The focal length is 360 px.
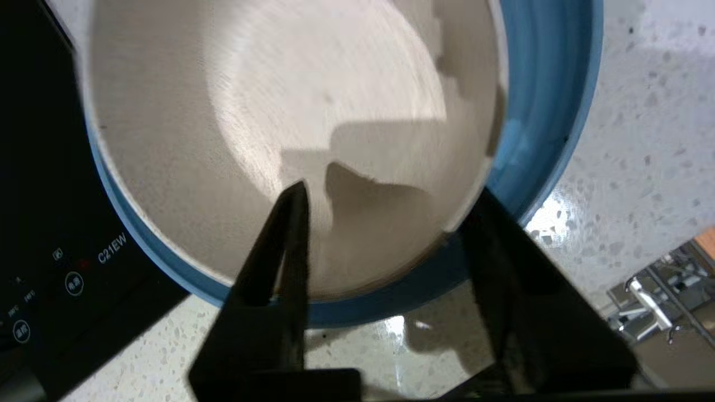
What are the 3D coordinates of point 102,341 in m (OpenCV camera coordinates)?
(-0.141, 0.077, 0.205)

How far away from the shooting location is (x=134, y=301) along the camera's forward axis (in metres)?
0.20

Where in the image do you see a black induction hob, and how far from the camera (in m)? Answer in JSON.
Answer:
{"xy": [51, 234], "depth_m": 0.222}

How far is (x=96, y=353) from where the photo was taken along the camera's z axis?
206 mm

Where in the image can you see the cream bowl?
(268, 123)

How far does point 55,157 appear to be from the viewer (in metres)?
0.23

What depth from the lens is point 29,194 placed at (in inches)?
9.12

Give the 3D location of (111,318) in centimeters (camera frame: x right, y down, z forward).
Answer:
(-13.4, 6.4, 20.3)

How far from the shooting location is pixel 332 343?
6.88 inches

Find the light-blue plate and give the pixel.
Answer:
(553, 100)

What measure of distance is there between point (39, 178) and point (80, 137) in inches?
1.54

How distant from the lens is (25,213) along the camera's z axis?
0.23 meters

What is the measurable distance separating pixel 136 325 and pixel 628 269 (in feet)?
0.78

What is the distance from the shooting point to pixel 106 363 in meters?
0.20

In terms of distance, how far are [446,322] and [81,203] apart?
8.49 inches

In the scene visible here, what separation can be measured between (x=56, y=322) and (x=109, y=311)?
3.8cm

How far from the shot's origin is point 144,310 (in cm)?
19.6
